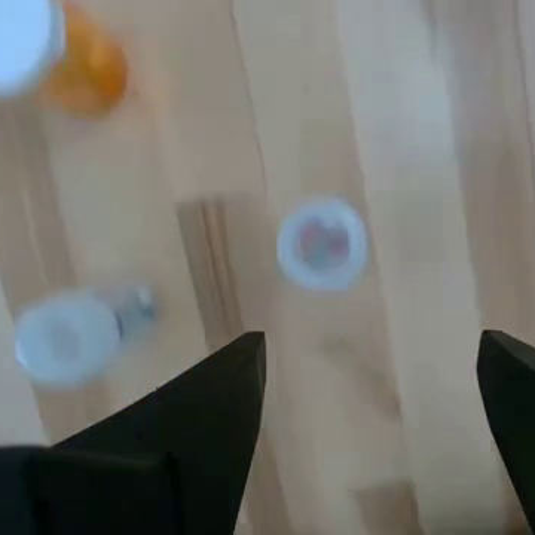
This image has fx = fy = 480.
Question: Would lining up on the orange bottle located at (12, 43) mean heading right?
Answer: no

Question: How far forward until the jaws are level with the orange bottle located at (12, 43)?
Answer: ~7.1 cm

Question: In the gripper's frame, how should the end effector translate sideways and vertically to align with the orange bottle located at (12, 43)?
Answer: 11.1 cm left / 7.0 cm up

